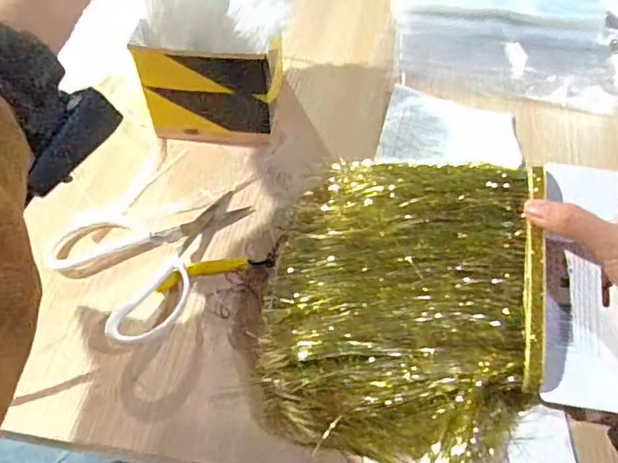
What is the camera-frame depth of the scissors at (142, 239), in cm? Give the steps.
Edges: (48, 265), (254, 177)
Actual span across the line of sight ≈ 16.6 cm
Span in pixels = √((254 - 48)² + (265 - 177)²) = 224 px
Focal length ≈ 550 px
Depth = focal length × actual span / span in pixels = 550 × 16.6 / 224 = 40.8 cm
